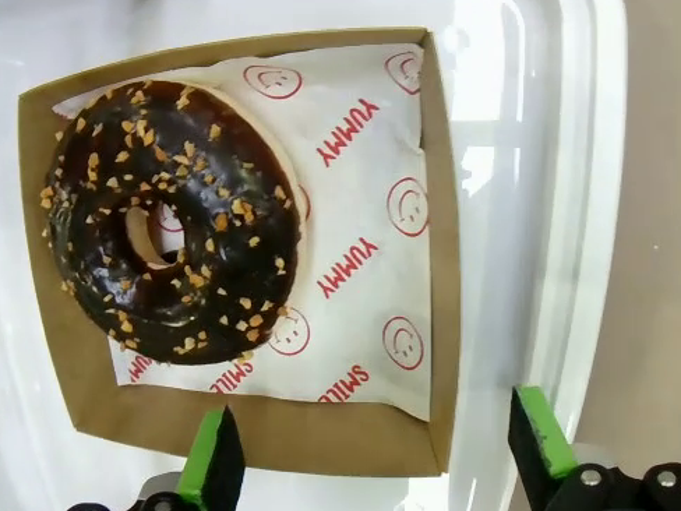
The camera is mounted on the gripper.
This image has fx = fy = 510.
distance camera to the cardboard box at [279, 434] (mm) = 170
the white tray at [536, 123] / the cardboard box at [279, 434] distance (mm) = 133
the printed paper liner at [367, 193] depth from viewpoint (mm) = 161
